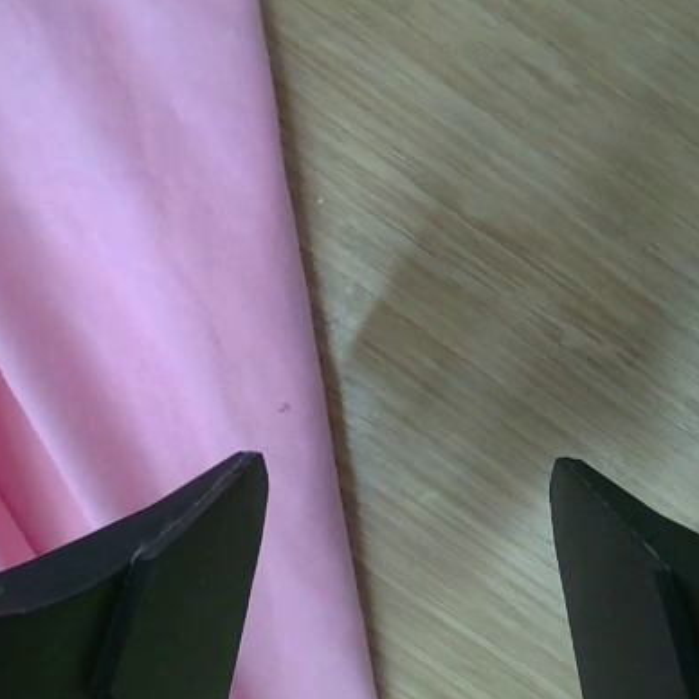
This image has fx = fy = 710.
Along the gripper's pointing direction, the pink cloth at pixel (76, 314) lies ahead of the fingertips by 0.05 m.
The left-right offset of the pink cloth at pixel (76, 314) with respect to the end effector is 0.09 m to the left.
